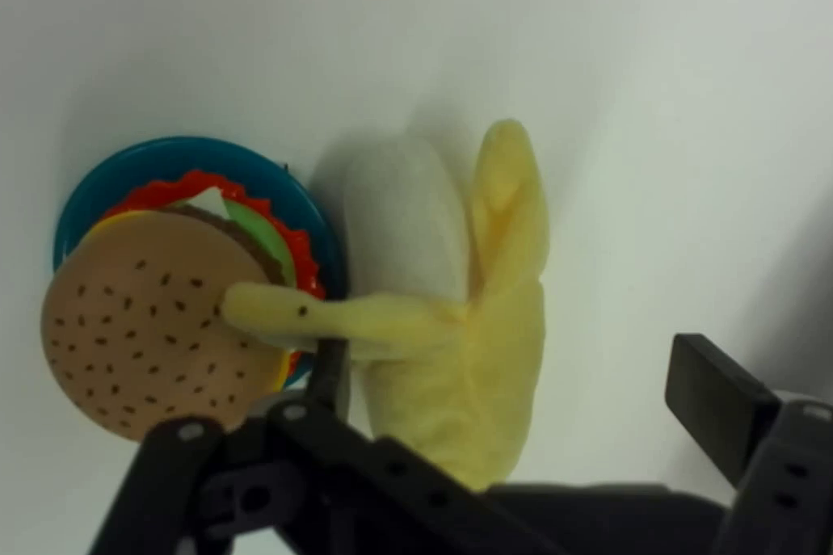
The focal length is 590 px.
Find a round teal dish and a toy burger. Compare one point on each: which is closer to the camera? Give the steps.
Round teal dish: at (157, 159), depth ≈ 19.0 cm
Toy burger: at (150, 361), depth ≈ 15.2 cm
Depths: 15.2 < 19.0
Answer: toy burger
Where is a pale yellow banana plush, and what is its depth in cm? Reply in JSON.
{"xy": [448, 351], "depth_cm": 16.6}
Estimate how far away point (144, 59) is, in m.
0.191
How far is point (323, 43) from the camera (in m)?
0.192
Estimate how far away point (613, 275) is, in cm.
22.3
